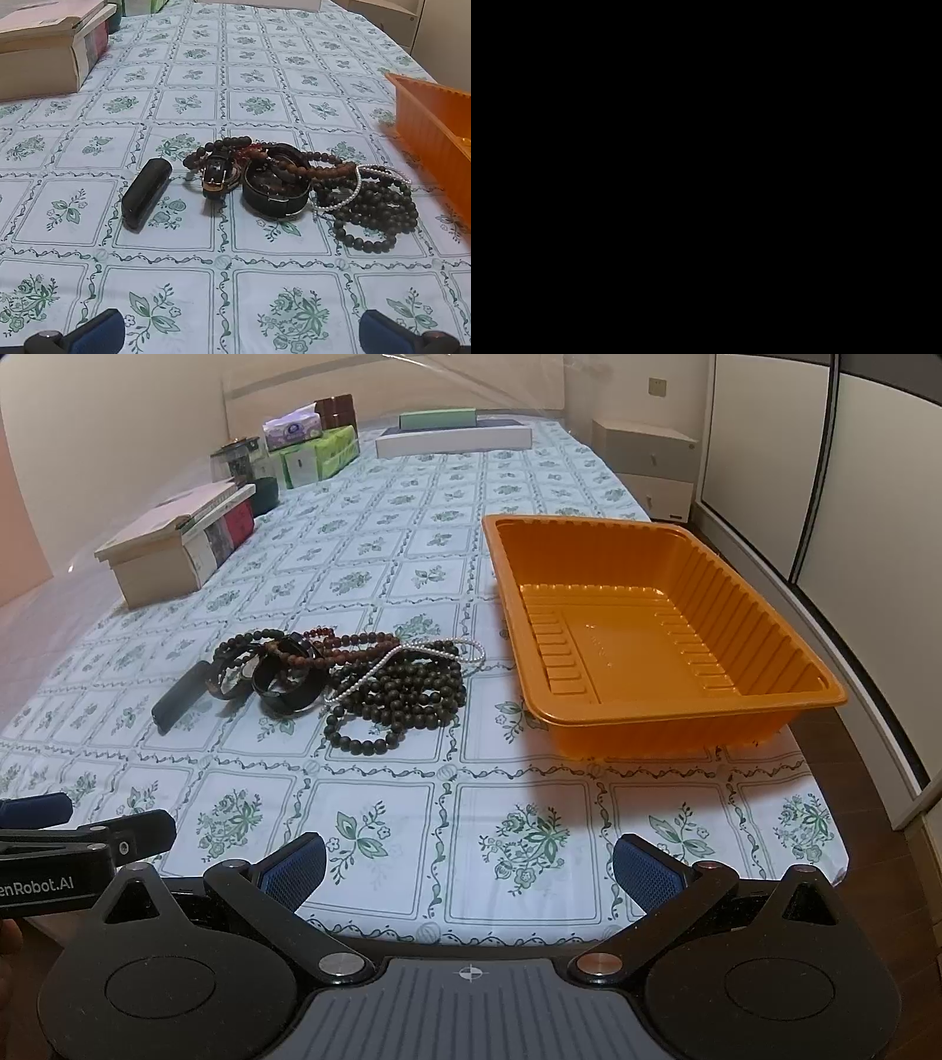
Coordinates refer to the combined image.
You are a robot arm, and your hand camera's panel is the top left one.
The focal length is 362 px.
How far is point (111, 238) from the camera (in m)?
0.258
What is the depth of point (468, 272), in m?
0.262
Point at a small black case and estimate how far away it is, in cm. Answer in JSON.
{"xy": [146, 195], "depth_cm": 27.6}
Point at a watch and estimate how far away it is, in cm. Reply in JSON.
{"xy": [217, 174], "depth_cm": 26.8}
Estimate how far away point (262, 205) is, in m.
0.292
